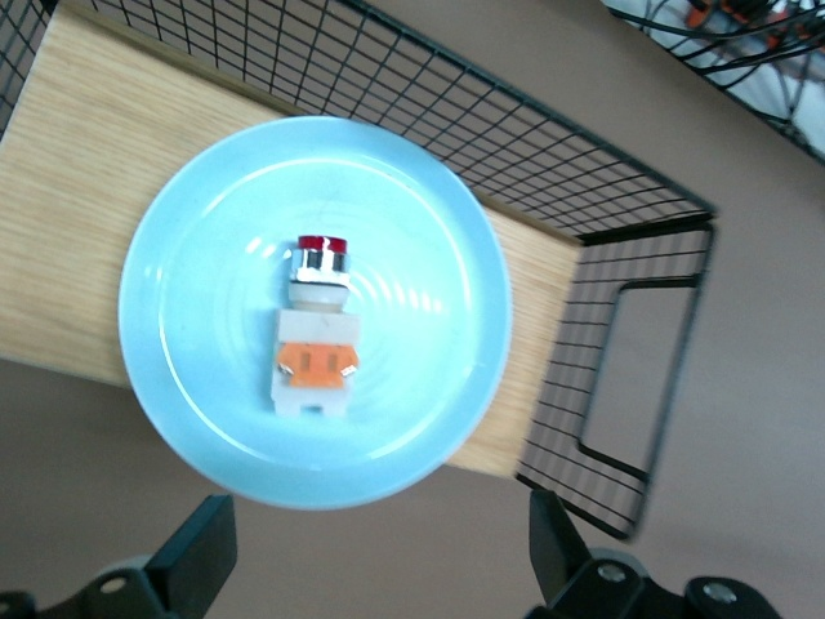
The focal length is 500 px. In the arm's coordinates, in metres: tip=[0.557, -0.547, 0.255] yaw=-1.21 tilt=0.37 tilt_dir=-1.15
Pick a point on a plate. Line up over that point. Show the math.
Plate: pixel (204, 277)
Going straight down, the gripper lands at: (330, 430)
Gap right in the image ≈ -0.055 m
Gap up in the image ≈ 0.076 m
Image right, in the arm's axes = (cos(yaw), sin(yaw)) = (cos(-1.21), sin(-1.21)) = (0.353, -0.936)
Image up, in the arm's axes = (-sin(yaw), cos(yaw)) = (0.936, 0.353)
Move = gap right × image right + gap up × image up = -0.055 × (0.353, -0.936) + 0.076 × (0.936, 0.353) = (0.052, 0.078) m
New position = tip + move = (0.557, -0.547) + (0.052, 0.078) = (0.609, -0.469) m
Distance to move = √(0.052² + 0.078²) = 0.094 m
Lined up already (within 0.02 m)? 0.094 ≥ 0.02, so no
